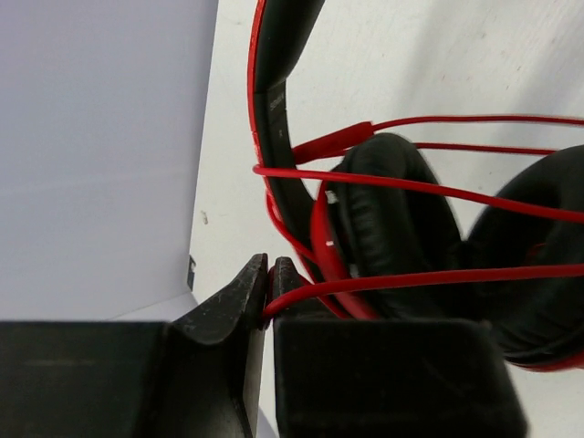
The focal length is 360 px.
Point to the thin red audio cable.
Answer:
[438,187]

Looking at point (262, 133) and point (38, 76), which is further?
point (38, 76)

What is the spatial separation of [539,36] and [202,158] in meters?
0.575

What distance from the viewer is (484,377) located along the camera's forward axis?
33mm

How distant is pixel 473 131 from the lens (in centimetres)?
29.1

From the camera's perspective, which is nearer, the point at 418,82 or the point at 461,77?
the point at 461,77

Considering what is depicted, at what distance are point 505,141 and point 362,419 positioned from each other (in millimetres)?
304

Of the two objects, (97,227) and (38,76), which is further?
(97,227)

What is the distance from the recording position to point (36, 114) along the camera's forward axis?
0.509 metres

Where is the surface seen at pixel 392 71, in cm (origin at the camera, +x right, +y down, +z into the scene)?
(10.2, -14.3, 33.7)

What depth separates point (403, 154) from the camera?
15.5cm

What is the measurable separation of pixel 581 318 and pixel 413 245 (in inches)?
2.23

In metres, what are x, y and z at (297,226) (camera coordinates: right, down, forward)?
(0.005, 0.002, 0.151)

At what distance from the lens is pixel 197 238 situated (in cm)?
81.9

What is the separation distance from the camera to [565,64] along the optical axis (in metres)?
0.236

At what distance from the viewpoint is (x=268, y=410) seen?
7.0 cm

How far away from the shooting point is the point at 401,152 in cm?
15.4

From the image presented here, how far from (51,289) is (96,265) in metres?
0.094

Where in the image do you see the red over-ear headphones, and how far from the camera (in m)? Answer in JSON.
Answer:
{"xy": [392, 229], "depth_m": 0.132}
